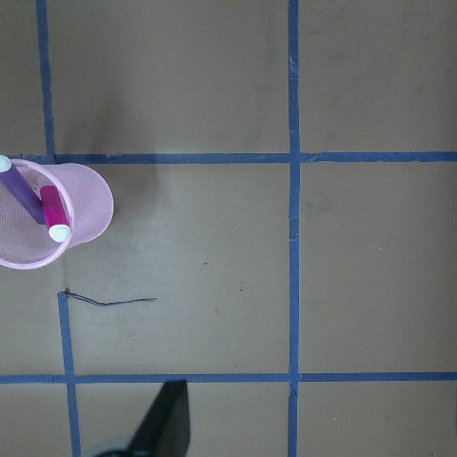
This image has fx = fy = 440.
tool tip to the purple pen - 30.7 cm
